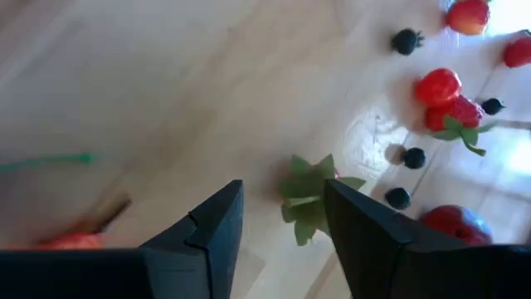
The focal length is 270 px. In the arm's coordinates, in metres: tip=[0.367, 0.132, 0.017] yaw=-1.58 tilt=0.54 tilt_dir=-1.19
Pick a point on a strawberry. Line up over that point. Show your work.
Strawberry: pixel (309, 197)
Going straight down, the gripper lands at: (259, 180)
Error right in the picture ≈ 0.015 m
Error up in the picture ≈ -0.005 m
Picture right, in the arm's axes = (cos(yaw), sin(yaw)) = (cos(-1.58), sin(-1.58)) = (-0.009, -1.000)
Picture up, in the arm's axes = (-sin(yaw), cos(yaw)) = (1.000, -0.009)
Move = error right × picture right + error up × picture up = 0.015 × (-0.009, -1.000) + (-0.005) × (1.000, -0.009) = (-0.005, -0.015) m
New position = tip + move = (0.367, 0.132) + (-0.005, -0.015) = (0.362, 0.117) m
Length of the move = √((-0.005)² + (-0.015)²) = 0.016 m
Lined up already (within 0.02 m)? 0.016 < 0.02, so yes
